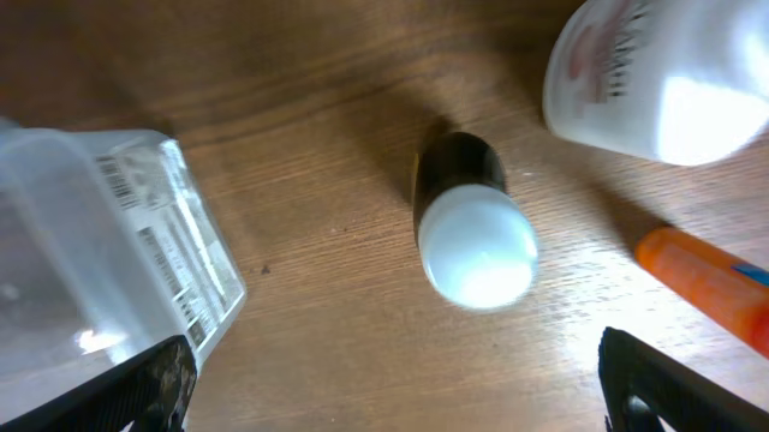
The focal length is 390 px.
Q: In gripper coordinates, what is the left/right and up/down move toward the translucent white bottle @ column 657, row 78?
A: Right 7.4 centimeters, up 6.1 centimeters.
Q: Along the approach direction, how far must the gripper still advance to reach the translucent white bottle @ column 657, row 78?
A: 3.8 centimeters.
